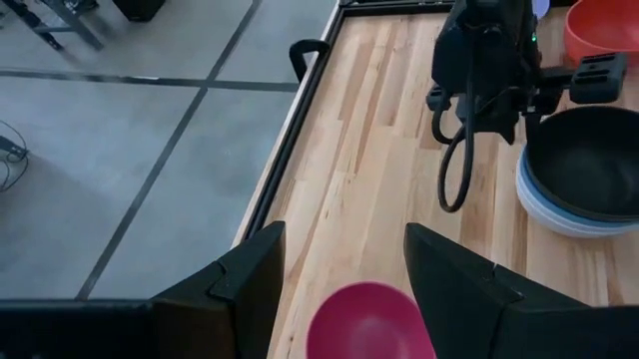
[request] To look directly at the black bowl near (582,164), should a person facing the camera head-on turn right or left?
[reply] left
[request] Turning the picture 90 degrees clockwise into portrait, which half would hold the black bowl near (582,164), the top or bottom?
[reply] bottom
